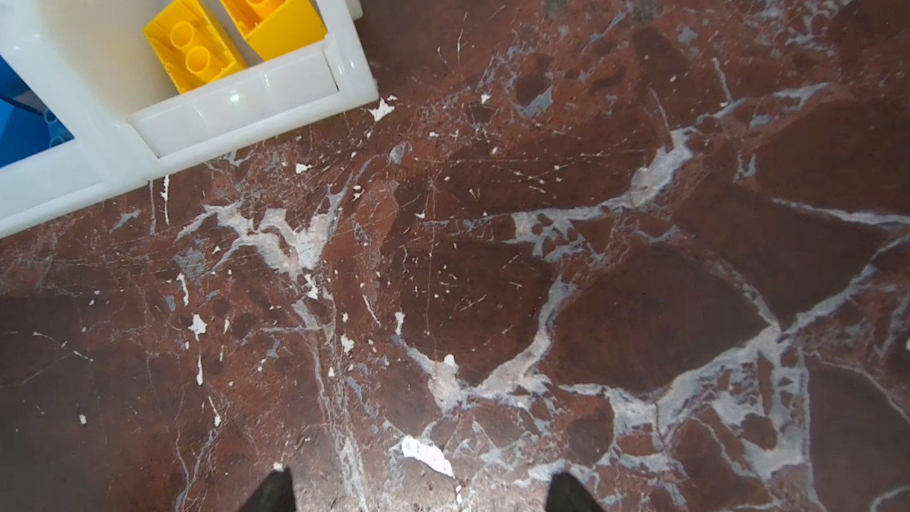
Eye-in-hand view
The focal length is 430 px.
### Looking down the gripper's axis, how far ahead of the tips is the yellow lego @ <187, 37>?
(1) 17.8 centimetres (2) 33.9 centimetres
1

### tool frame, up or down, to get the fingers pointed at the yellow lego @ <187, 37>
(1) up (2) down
1

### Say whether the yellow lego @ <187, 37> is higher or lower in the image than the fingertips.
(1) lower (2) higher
2

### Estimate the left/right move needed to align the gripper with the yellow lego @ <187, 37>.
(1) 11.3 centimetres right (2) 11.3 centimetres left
2

